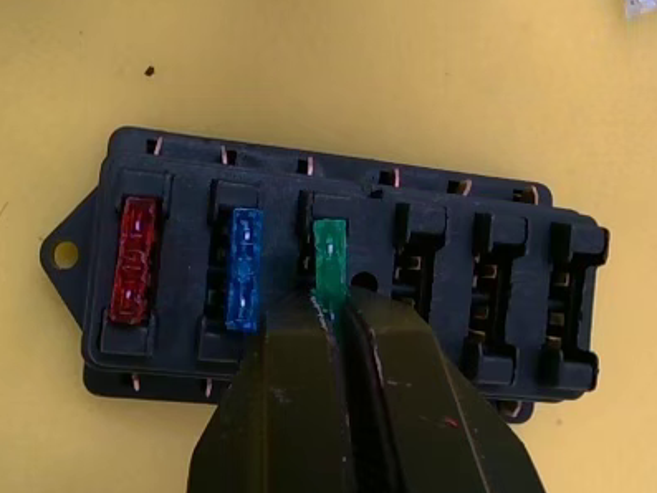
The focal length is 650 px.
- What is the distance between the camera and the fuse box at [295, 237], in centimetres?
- ~11.2 cm
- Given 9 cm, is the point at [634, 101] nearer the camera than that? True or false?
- False
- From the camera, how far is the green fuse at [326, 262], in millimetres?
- ~104 mm
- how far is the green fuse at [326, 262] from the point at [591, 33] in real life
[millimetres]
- ~94 mm
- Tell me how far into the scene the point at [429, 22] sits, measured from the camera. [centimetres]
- ~14.4 cm
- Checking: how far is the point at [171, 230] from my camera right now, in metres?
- ~0.106 m
